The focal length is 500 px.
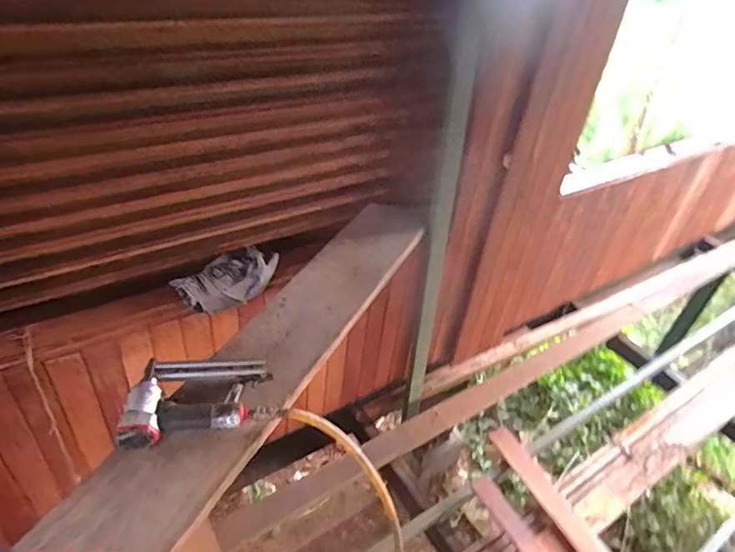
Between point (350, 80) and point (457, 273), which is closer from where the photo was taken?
point (350, 80)

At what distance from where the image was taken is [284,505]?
1.427 m

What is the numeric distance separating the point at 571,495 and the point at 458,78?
126.4 cm

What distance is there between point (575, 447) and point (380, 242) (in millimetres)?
1906

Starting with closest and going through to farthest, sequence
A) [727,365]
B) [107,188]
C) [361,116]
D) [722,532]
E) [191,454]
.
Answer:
1. [191,454]
2. [107,188]
3. [361,116]
4. [722,532]
5. [727,365]

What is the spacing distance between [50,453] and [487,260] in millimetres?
1283

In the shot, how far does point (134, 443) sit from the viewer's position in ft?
2.586

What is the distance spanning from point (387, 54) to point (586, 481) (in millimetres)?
1408

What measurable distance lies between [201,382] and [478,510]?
6.181ft

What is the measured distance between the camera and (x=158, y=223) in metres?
1.144

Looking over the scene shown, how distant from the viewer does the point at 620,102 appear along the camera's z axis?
1.959 m

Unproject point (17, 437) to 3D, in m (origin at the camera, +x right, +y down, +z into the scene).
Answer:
(-0.717, 0.330, 1.026)

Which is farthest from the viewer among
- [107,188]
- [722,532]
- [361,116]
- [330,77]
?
[722,532]

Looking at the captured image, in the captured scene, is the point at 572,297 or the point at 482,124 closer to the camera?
the point at 482,124

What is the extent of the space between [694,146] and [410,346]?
150.5 centimetres

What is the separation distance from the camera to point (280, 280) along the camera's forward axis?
4.012 ft

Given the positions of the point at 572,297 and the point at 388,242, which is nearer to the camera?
the point at 388,242

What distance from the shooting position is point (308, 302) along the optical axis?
1102 millimetres

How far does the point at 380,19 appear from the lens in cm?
115.7

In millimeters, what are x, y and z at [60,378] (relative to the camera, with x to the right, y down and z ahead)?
(-621, 208, 1013)

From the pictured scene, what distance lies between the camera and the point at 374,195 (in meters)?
1.447

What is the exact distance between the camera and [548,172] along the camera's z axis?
1.521 metres

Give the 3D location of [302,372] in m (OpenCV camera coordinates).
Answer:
(-0.123, 0.184, 0.957)
